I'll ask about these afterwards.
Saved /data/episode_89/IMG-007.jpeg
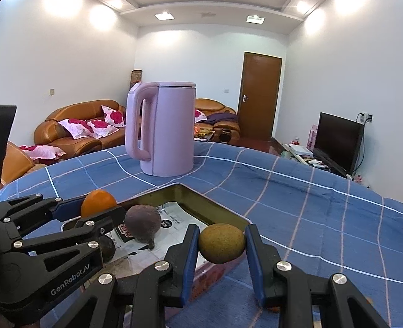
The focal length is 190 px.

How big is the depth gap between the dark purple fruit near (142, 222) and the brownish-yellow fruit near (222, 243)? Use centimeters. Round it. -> 12 cm
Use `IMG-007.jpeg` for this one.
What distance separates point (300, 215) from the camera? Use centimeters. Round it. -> 30 cm
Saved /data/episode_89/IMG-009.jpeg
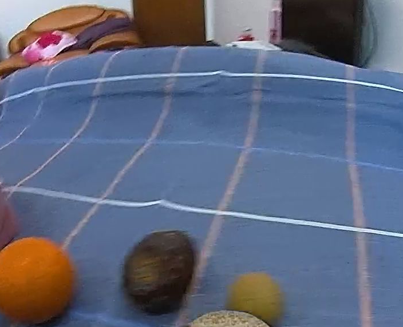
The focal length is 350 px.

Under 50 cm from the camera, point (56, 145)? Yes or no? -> Yes
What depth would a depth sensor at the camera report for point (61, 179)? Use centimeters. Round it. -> 28 cm
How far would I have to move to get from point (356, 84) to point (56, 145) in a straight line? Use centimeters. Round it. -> 30 cm
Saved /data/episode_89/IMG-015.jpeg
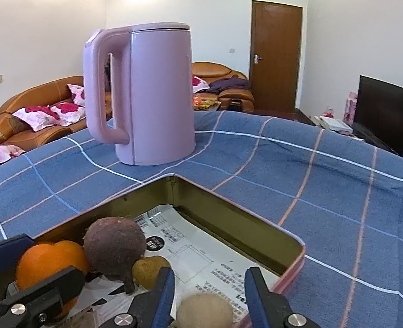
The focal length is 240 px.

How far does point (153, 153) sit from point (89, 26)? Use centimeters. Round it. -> 421 cm
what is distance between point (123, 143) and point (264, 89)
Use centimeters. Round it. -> 409 cm
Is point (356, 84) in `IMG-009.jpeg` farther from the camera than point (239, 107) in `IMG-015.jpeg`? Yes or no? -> No
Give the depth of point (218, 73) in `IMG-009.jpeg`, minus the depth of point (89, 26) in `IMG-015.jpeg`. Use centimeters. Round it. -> -296 cm
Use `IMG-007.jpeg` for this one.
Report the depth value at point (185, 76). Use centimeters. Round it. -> 401 cm
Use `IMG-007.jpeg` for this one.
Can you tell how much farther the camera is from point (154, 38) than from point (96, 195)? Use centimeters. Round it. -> 362 cm
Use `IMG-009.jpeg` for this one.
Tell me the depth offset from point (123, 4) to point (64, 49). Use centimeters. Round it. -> -71 cm
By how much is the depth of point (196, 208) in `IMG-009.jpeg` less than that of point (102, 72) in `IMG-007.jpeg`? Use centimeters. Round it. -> 277 cm
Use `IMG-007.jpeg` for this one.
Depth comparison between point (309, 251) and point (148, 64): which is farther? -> Point (148, 64)
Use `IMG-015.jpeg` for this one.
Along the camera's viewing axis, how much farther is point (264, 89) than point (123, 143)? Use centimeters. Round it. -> 369 cm
